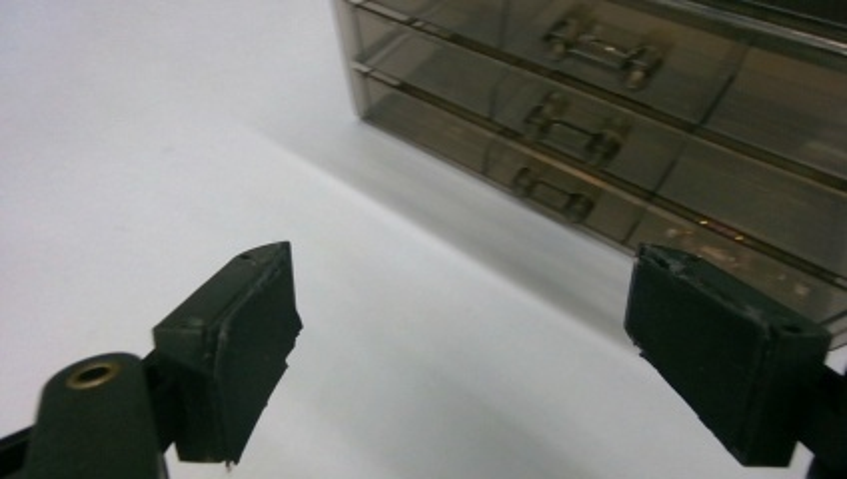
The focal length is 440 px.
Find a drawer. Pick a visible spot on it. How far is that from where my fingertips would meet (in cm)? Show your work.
Where the fingertips would meet: at (457, 264), depth ≈ 11.2 cm
Drawer: at (780, 112), depth ≈ 11.8 cm
Ahead = object depth - fingertip depth = 11.8 - 11.2 = 0.6 cm
Right of the fingertips ≈ 8.9 cm
Down from the fingertips ≈ -4.1 cm
Distance = √(ahead² + right² + down²) = √(0.6² + 8.9² + (-4.1)²) = 9.8 cm
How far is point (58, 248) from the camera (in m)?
0.205
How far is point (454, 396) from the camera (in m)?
0.162
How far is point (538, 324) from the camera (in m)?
0.175
